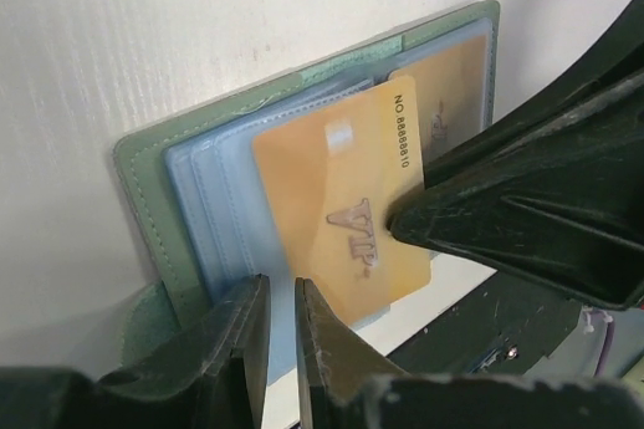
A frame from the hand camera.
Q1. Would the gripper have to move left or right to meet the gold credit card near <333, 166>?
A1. Right

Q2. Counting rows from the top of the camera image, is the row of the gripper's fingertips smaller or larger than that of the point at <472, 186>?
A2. Larger

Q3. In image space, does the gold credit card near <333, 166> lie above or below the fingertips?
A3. Above

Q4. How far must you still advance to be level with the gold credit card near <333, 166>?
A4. 2.8 cm

